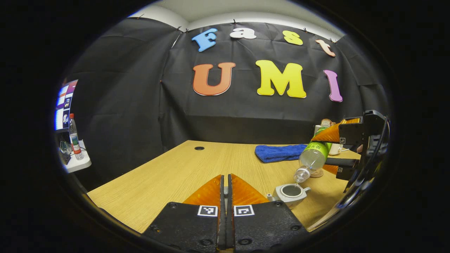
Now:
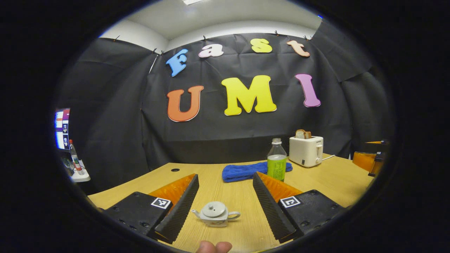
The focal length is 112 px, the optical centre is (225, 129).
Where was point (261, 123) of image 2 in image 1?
[291, 107]
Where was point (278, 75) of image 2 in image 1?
[309, 66]
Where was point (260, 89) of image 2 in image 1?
[293, 75]
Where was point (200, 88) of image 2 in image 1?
[231, 65]
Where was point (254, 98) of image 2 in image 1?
[286, 83]
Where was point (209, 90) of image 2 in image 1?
[241, 68]
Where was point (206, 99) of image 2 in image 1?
[238, 76]
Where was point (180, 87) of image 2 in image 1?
[208, 62]
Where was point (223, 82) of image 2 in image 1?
[257, 62]
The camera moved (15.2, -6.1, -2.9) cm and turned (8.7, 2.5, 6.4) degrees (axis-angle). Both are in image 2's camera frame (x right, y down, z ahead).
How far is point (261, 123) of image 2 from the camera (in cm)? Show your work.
Match in image 1: (291, 107)
Lens distortion: too large to triangulate
Estimated depth ≈ 67.0 cm
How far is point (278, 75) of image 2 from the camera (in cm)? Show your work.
Match in image 1: (309, 66)
Lens distortion: too large to triangulate
Estimated depth ≈ 66.4 cm
